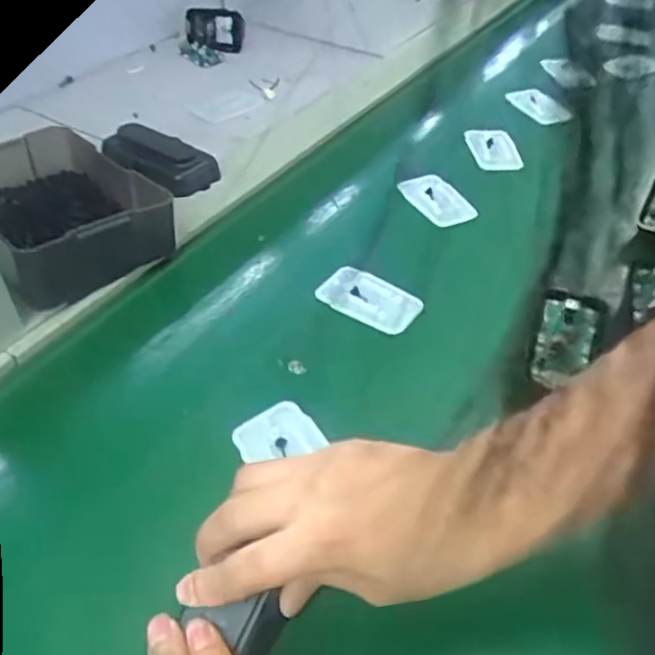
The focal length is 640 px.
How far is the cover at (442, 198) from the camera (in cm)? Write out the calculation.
Edge pixels: (397, 185), (477, 216)
True size ≈ 7.2 cm
Apparent size = √((477 − 397)² + (216 − 185)²) = 86 px
Distance = focal length × true size ÷ apparent size = 640 × 7.2 ÷ 86 = 53.6 cm
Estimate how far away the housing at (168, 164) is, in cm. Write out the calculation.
Edge pixels: (112, 134), (211, 185)
True size ≈ 9.4 cm
Apparent size = √((211 − 112)² + (185 − 134)²) = 111 px
Distance = focal length × true size ÷ apparent size = 640 × 9.4 ÷ 111 = 54.2 cm
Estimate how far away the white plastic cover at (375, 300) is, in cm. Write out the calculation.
Edge pixels: (327, 279), (412, 321)
True size ≈ 6.6 cm
Apparent size = √((412 − 327)² + (321 − 279)²) = 95 px
Distance = focal length × true size ÷ apparent size = 640 × 6.6 ÷ 95 = 44.5 cm
